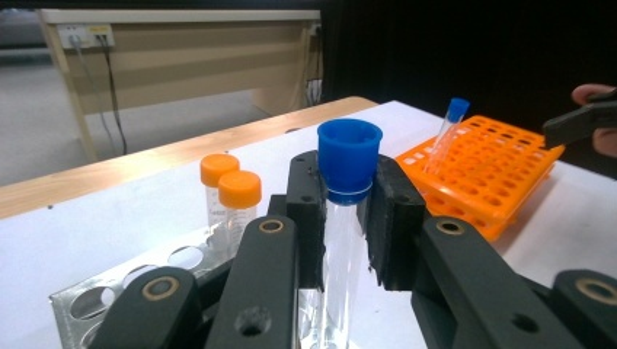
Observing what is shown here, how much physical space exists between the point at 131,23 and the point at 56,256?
129.7 centimetres

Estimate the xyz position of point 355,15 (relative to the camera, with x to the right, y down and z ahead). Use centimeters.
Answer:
(20.4, -68.3, 134.7)

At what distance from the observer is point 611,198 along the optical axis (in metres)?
0.40

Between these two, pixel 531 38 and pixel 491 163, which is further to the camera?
pixel 531 38

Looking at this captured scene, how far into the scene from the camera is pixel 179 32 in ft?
4.53

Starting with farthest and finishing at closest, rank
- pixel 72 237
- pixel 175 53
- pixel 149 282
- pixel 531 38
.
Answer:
pixel 175 53 → pixel 531 38 → pixel 72 237 → pixel 149 282

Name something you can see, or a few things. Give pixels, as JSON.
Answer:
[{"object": "clear blue-capped tube", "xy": [347, 191]}]

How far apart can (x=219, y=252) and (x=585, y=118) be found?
30.7 centimetres

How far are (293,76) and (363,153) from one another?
1.89 metres

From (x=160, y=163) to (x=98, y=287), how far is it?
0.980 ft

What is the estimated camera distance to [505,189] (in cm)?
31.5

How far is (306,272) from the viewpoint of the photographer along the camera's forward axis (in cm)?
8.5

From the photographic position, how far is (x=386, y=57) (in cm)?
137.7

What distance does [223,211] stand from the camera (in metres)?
0.17

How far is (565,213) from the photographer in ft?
1.21

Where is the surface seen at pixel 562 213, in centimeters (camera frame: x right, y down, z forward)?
(30.0, 4.5, 36.9)

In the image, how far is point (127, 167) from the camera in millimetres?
418

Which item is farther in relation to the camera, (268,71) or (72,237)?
(268,71)
